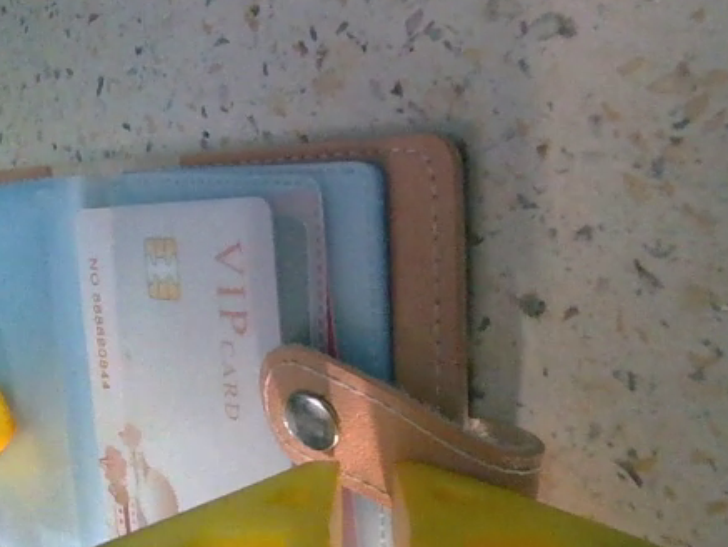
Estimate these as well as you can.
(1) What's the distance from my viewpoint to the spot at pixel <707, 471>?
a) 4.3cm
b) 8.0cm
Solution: b
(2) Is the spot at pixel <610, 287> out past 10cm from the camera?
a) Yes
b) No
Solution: b
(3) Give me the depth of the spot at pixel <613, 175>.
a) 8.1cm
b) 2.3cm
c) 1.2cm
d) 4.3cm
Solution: a
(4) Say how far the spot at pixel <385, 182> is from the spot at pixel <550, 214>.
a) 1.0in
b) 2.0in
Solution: a
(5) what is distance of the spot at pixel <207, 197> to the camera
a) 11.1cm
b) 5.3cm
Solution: a
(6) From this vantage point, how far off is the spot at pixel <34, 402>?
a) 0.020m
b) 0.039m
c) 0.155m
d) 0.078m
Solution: c
